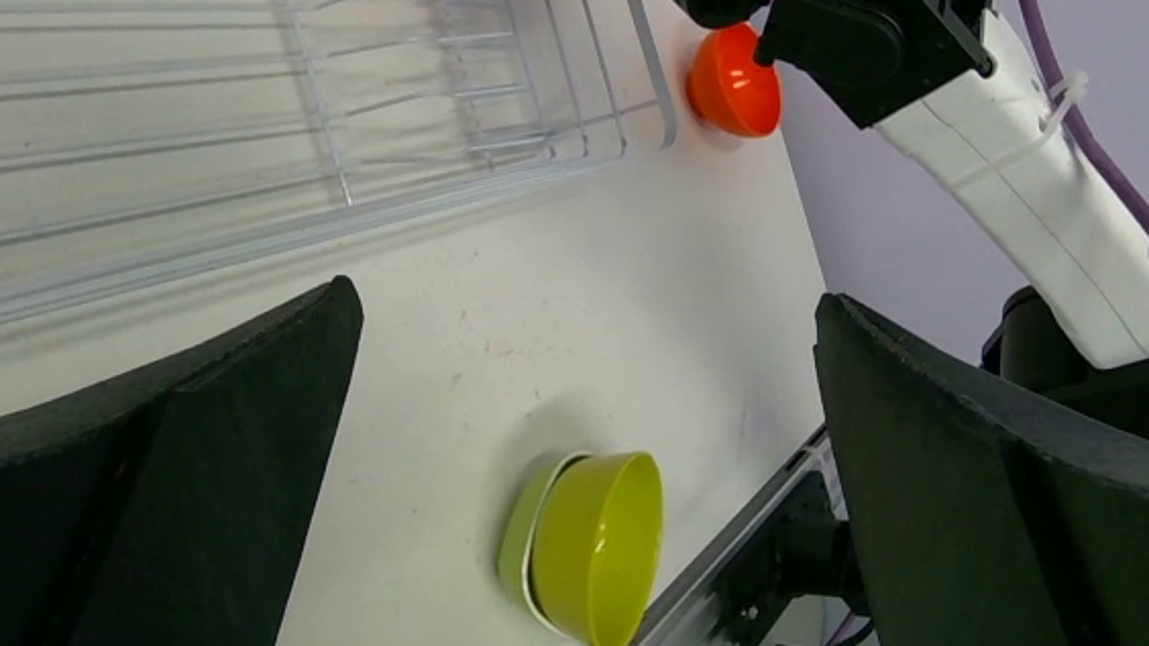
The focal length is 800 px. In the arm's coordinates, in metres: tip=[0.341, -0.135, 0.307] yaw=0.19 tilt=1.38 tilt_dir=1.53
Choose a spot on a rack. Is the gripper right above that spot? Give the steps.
Rack: pixel (249, 43)
Spot straight below the gripper: (76, 424)
Offset right in the image ≈ 0.031 m
Offset up in the image ≈ 0.201 m
Image right, in the arm's axes = (cos(yaw), sin(yaw)) = (cos(0.19), sin(0.19)) = (0.982, 0.189)
Image up, in the arm's axes = (-sin(yaw), cos(yaw)) = (-0.189, 0.982)
Move = offset right × image right + offset up × image up = 0.031 × (0.982, 0.189) + 0.201 × (-0.189, 0.982) = (-0.008, 0.203) m
Target = tip + move = (0.341, -0.135) + (-0.008, 0.203) = (0.333, 0.068) m
Distance to move = √((-0.008)² + 0.203²) = 0.203 m
Lined up (within 0.02 m)? 0.203 ≥ 0.02, so no
